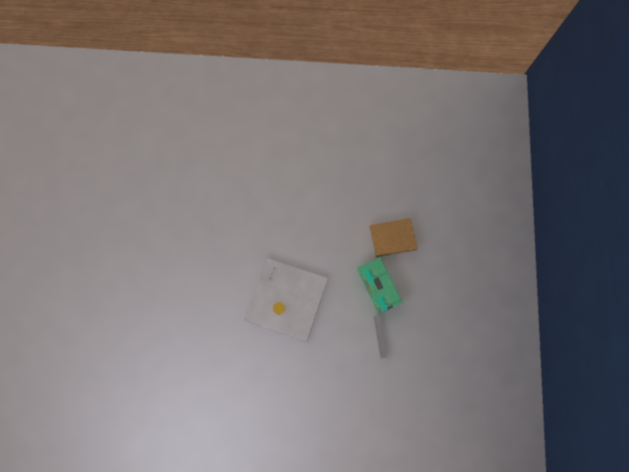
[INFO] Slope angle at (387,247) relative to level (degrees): 0
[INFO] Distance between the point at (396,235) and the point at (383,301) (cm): 16
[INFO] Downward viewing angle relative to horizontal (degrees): 76
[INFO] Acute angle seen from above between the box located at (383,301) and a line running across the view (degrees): 66
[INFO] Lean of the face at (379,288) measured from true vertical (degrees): 90
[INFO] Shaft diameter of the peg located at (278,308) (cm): 3
